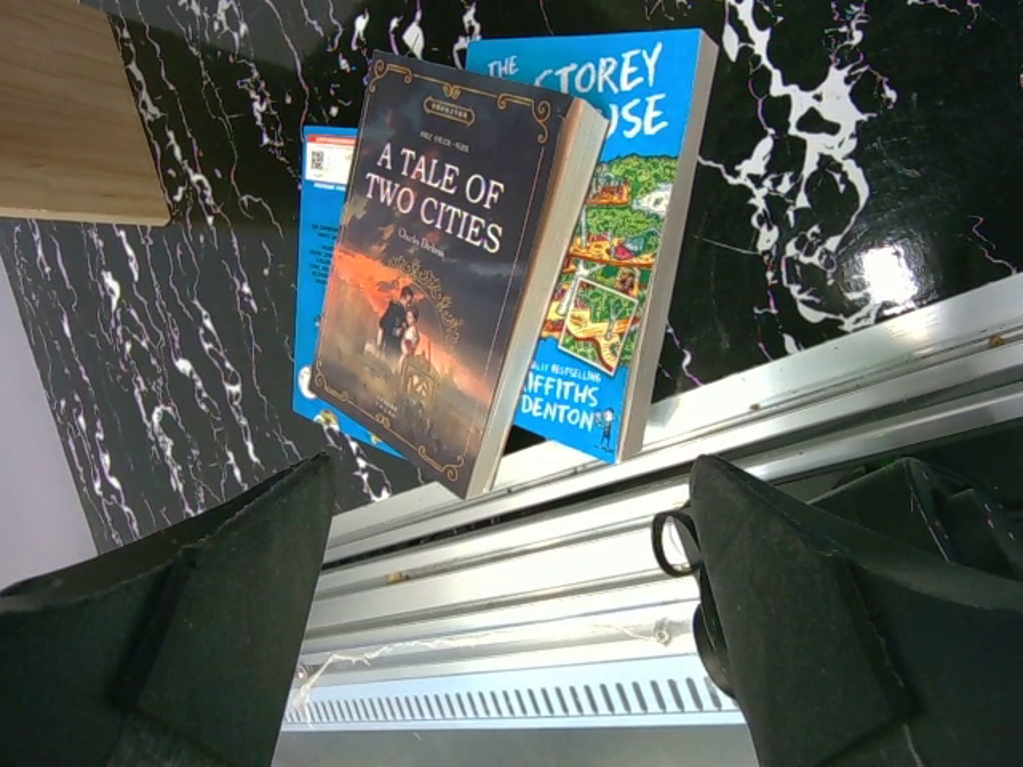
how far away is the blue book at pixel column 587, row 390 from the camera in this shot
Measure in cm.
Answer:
The depth is 31.3 cm.
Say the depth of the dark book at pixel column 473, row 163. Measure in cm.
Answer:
Roughly 30.5 cm from the viewpoint.
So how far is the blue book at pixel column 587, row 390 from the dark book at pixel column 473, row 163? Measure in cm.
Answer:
Around 12.5 cm, point to point.
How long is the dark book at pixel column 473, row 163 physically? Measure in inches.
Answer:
around 8.1 in
